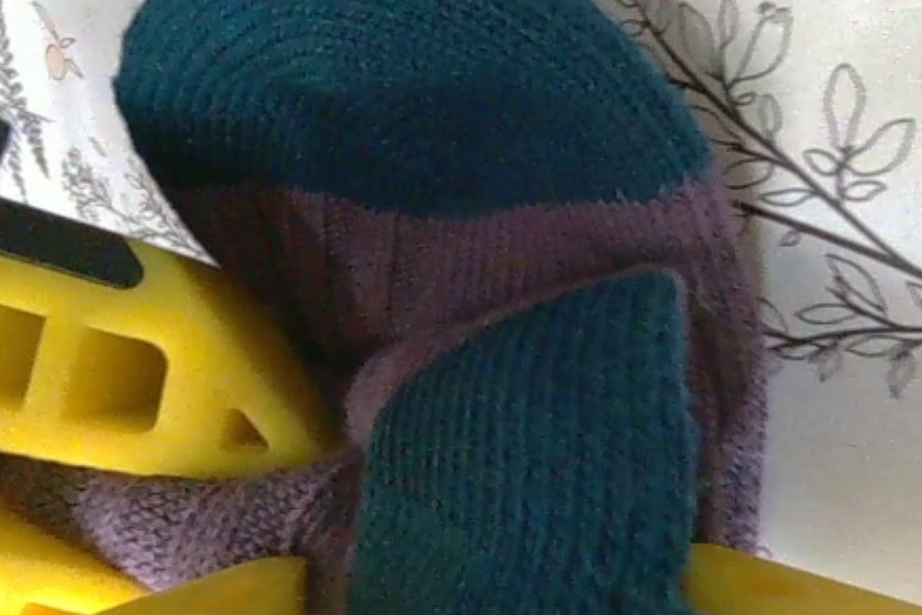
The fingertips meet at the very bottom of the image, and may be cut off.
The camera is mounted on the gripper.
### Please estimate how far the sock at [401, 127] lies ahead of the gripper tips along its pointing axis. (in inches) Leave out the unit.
0.9

